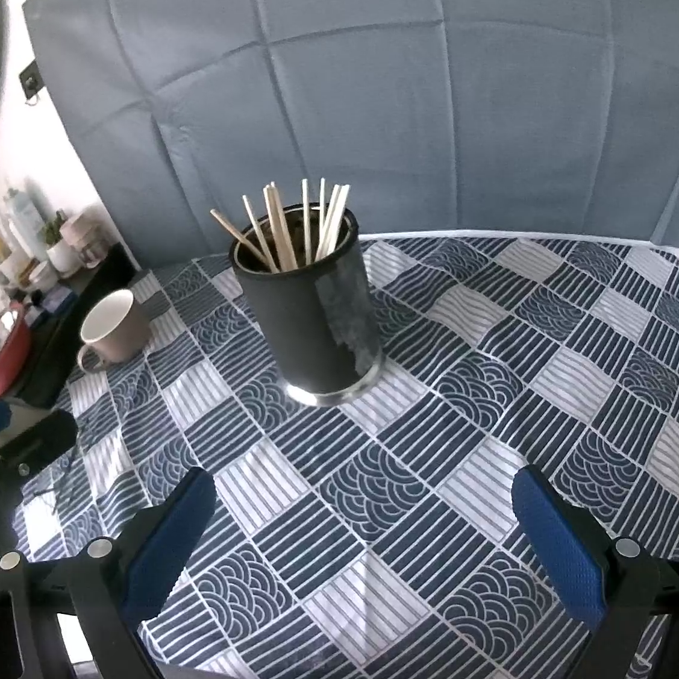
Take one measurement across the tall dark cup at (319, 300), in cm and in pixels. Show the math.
Actual span ≈ 16.6 cm
Edges: (291, 236), (360, 393)
Span in the image = √((360 − 291)² + (393 − 236)²) = 171 px
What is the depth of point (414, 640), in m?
0.226
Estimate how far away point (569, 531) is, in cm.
7.3
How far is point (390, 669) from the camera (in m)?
0.214
